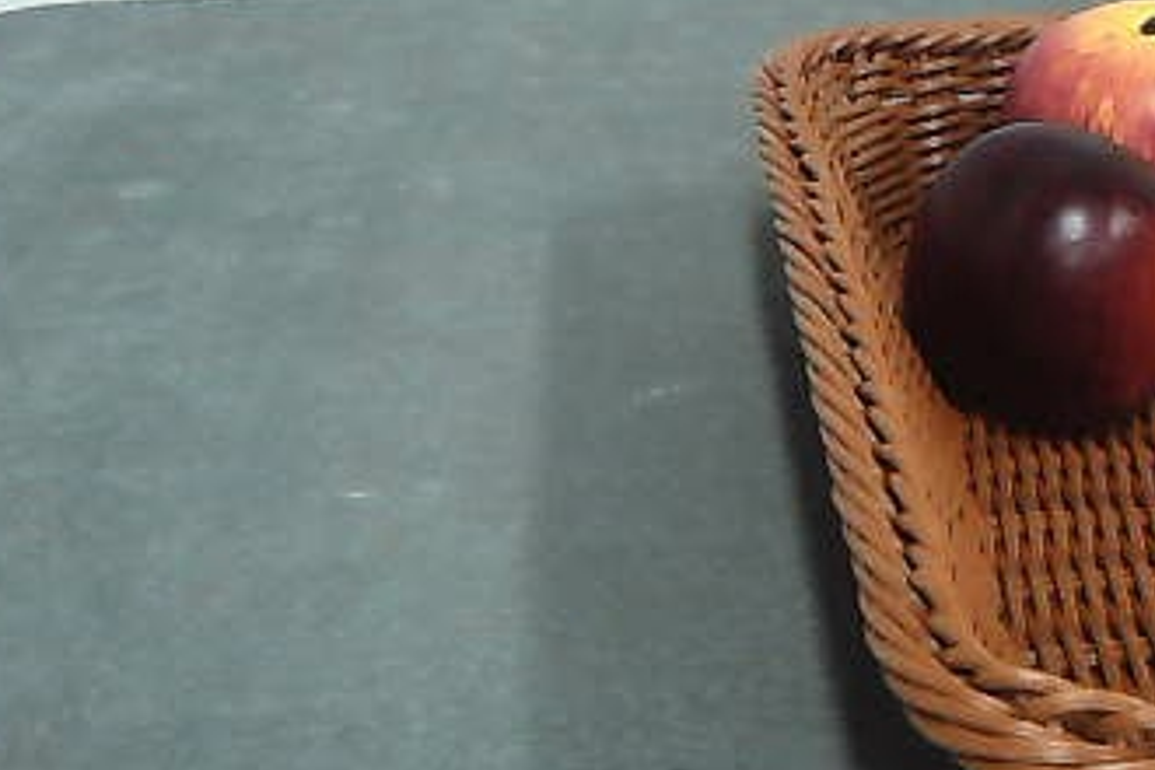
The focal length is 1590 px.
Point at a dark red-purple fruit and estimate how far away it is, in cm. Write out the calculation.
Pixel: (1055, 267)
Edge pixels: (1017, 421), (1089, 133)
Size in the image = sqrt((1089 - 1017)**2 + (421 - 133)**2) = 297 px
Physical size ~ 6.4 cm
Depth = focal length * physical size / size in the image = 1590 * 6.4 / 297 = 34.3 cm
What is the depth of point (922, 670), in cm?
22.0
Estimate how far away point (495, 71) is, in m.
0.61
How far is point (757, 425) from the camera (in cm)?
38.8
